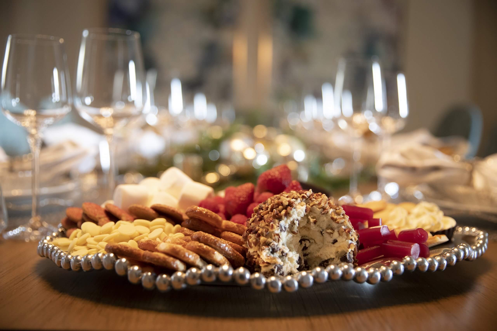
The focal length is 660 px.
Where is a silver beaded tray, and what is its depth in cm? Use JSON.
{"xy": [273, 285], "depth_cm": 52.8}
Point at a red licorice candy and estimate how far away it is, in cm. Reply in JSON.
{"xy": [400, 248], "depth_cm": 60.0}
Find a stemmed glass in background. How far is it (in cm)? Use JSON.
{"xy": [110, 85], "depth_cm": 87.5}
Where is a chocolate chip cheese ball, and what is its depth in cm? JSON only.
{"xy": [298, 233], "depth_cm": 58.7}
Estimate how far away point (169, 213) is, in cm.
66.1
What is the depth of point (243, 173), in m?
1.158
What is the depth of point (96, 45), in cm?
86.9
